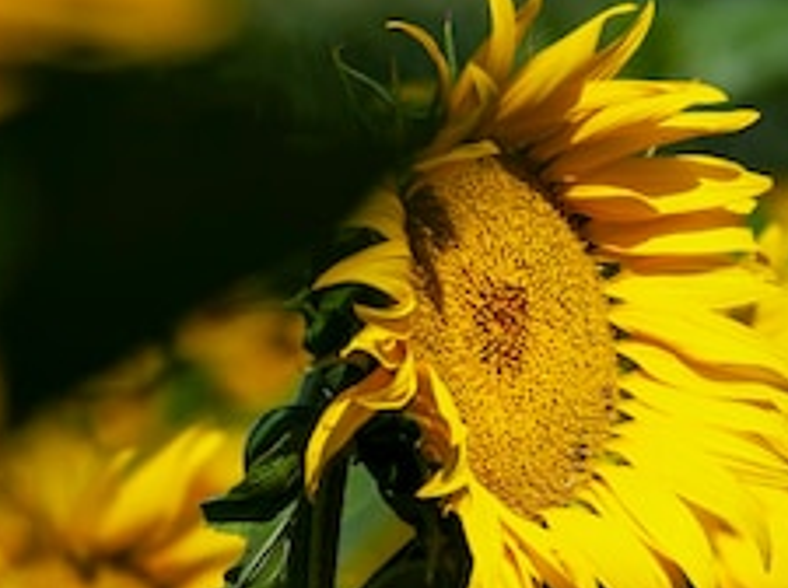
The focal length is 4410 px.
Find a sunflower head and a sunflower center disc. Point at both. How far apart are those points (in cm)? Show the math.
Sunflower head: at (565, 348), depth ≈ 125.5 cm
Sunflower center disc: at (513, 330), depth ≈ 123.4 cm
Difference in the image plane ≈ 1.6 cm
Depth difference = 125.5 − 123.4 = 2.1 cm
Straight-line distance = √(difference in the image plane² + depth difference²) = √(1.6² + 2.1²) = 2.6 cm
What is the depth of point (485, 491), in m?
1.199
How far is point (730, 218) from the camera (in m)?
1.291
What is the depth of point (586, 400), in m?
1.254
